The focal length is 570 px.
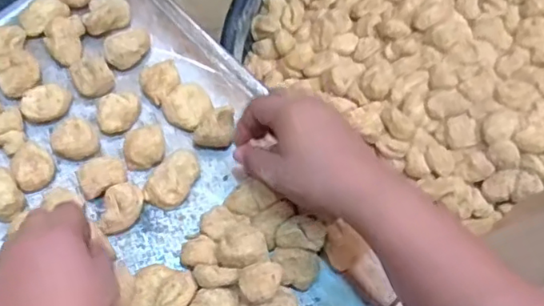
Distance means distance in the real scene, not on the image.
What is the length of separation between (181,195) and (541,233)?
0.301 metres

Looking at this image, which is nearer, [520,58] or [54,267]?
[54,267]

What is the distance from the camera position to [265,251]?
444mm

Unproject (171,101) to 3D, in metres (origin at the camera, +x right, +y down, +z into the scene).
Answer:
(-0.091, -0.044, 0.505)

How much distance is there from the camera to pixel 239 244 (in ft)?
1.424

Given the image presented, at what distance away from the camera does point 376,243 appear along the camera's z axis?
1.301 feet

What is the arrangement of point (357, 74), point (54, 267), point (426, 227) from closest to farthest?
1. point (54, 267)
2. point (426, 227)
3. point (357, 74)

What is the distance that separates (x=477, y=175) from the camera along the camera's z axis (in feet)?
2.433

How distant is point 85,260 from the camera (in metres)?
0.347

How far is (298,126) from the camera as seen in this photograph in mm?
421

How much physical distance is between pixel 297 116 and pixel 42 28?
0.855ft

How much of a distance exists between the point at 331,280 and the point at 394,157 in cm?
30.5

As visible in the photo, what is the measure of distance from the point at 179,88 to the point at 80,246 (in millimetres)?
203

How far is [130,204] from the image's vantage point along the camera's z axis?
0.453 meters

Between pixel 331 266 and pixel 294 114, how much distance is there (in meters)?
0.133

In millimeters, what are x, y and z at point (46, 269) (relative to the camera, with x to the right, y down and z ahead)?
(-139, 71, 326)

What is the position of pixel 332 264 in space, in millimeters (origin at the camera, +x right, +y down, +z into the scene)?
(48, 93, 468)

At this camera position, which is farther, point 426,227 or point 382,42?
point 382,42

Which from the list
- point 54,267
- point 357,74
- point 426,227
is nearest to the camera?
point 54,267

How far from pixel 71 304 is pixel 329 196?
19.2 cm

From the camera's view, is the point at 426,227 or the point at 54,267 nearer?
the point at 54,267

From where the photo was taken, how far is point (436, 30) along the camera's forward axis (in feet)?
2.586

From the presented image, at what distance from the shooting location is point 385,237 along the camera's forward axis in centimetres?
39.3
